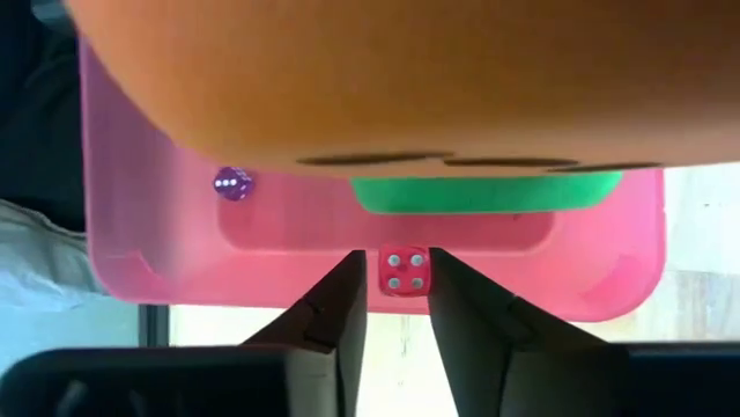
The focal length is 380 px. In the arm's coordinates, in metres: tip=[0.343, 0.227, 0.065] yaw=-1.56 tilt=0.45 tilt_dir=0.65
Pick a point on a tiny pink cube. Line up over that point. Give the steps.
Tiny pink cube: at (402, 270)
Spot straight below the gripper: (404, 271)
Gap right in the picture: about 0.001 m
Gap up in the picture: about 0.001 m
Picture right, in the arm's axes = (cos(yaw), sin(yaw)) = (cos(-1.56), sin(-1.56)) = (0.011, -1.000)
Picture up, in the arm's axes = (-sin(yaw), cos(yaw)) = (1.000, 0.011)
Move = gap right * picture right + gap up * picture up = 0.001 * (0.011, -1.000) + 0.001 * (1.000, 0.011) = (0.001, -0.001) m
Target = tip + move = (0.343, 0.227) + (0.001, -0.001) = (0.344, 0.226) m
Distance to move = sqrt(0.001^2 + (-0.001)^2) = 0.001 m
Lined up to begin with (within 0.02 m)? 0.001 < 0.02, so yes
